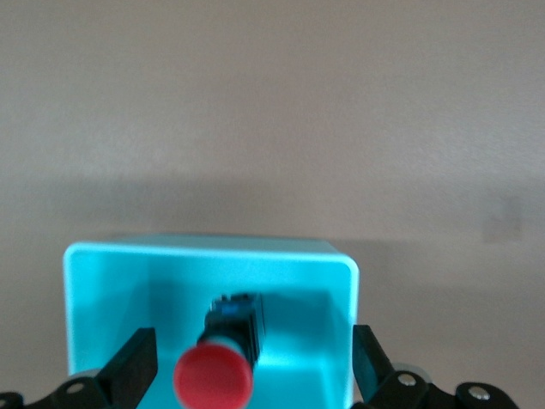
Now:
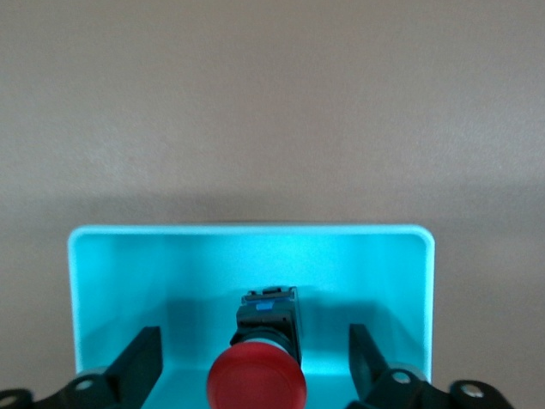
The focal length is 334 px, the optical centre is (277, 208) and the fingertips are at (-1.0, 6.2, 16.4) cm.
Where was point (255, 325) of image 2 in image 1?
[218, 327]
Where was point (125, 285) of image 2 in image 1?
[113, 289]
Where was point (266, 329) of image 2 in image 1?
[226, 331]
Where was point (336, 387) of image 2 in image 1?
[291, 378]
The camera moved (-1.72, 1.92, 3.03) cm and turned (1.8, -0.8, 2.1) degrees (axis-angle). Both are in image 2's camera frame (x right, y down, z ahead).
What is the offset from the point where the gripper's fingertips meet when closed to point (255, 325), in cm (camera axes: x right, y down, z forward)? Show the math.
Same point in image 1: (218, 327)
Lens distortion: small
Corrected for the turn = (218, 327) rotated by (-1.8, 0.8, -2.1) degrees = (227, 341)
Disparity in x = 227 - 255 = -28 px
Pixels from centre = 227 - 277 = -50 px
Depth = (focal length · move right - pixels from centre · move ahead) / disparity = (334 · (-1.72) - (-50) · 3.03) / (-28) = (-574.48 - (-151.5)) / (-28) = -422.98 / (-28) = 15.1 cm
Right of the camera = (x - centre x) · depth / focal length = (255 - 277) · 15.1 / 334 = -1.0 cm
Down from the camera = (y - centre y) · depth / focal length = (325 - 208) · 15.1 / 334 = 5.3 cm
From the fingertips = (right, down, depth) - fingertips = (-1.0, 5.3, 15.1) - (-1.0, 6.2, 16.4) = (0.0, -0.9, -1.3) cm
If I closed now, would that point be between the fingertips? maybe
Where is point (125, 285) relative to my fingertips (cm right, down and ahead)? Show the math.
Same point in image 1: (113, 289)
Lens distortion: small
Corrected for the turn = (113, 289) rotated by (-1.8, 0.8, -2.1) degrees = (121, 306)
Disparity in y = 306 - 285 = 21 px
Pixels from centre = 306 - 208 = 98 px
Depth = (focal length · move down - pixels from centre · move ahead) / disparity = (334 · 1.92 - 98 · 3.03) / 21 = (641.28 - 296.94) / 21 = 344.34 / 21 = 16.4 cm
Right of the camera = (x - centre x) · depth / focal length = (125 - 277) · 16.4 / 334 = -7.5 cm
Down from the camera = (y - centre y) · depth / focal length = (285 - 208) · 16.4 / 334 = 3.8 cm
From the fingertips = (right, down, depth) - fingertips = (-7.5, 3.8, 16.4) - (-1.0, 6.2, 16.4) = (-6.5, -2.4, 0.0) cm
If I closed now, would that point be between the fingertips? no
